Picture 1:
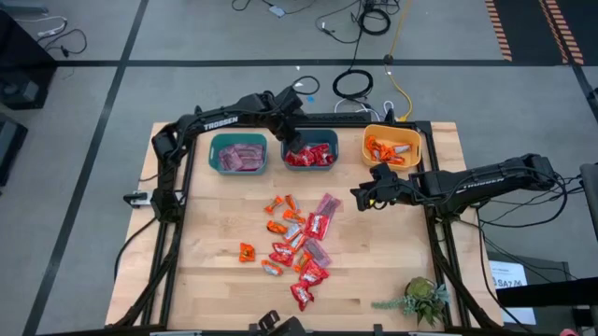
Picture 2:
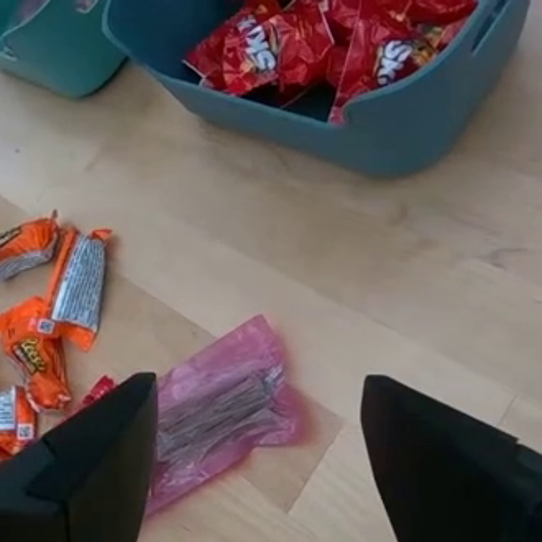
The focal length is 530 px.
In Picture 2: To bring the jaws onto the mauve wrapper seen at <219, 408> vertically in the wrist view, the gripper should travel 3.4 inches down.
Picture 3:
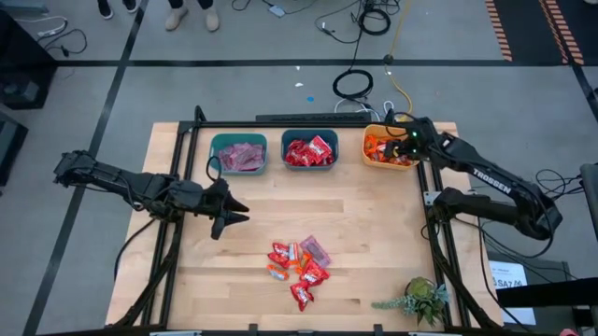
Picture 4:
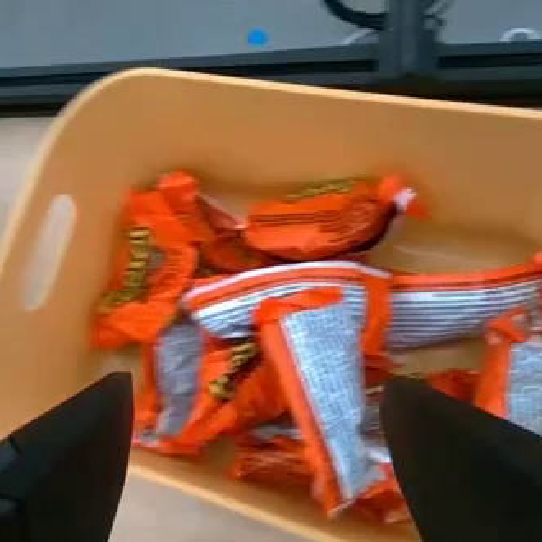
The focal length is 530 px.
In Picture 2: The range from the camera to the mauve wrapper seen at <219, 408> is 10.3 inches.
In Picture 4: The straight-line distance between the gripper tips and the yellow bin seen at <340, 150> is 4.7 inches.
